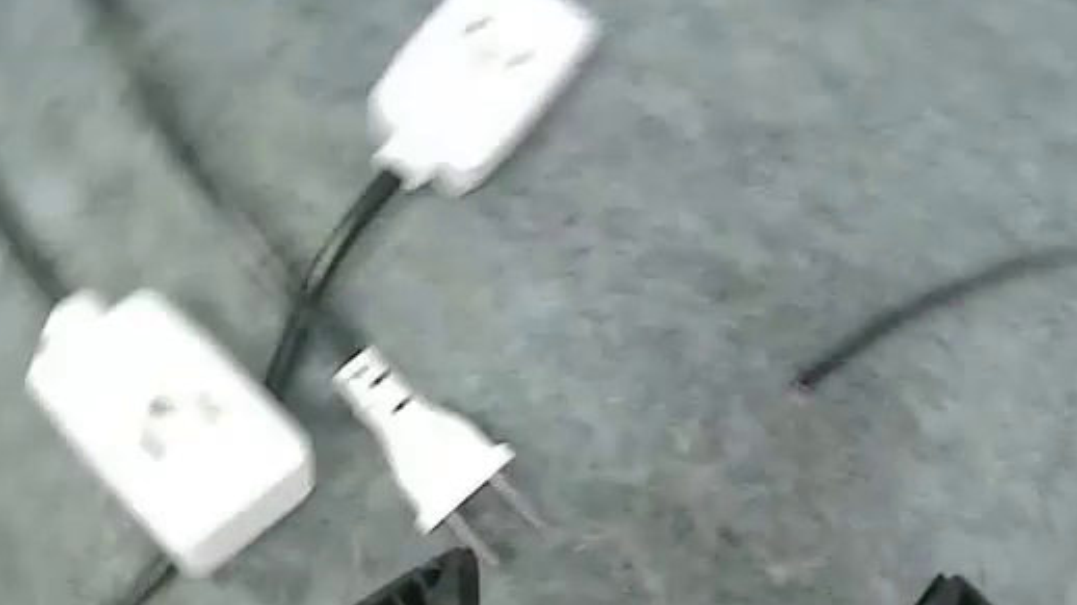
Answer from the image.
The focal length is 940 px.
Prompt: What does the square socket measure lengthwise? Roughly is fine. Tell me briefly.
Response: 0.06 m.

Prompt: Say which is nearer to the lens: the two-prong plug or the square socket. Tell me briefly.
Response: The closer one is the square socket.

Prompt: Does the square socket stretch wider than 0.02 m? Return a boolean.
Response: true

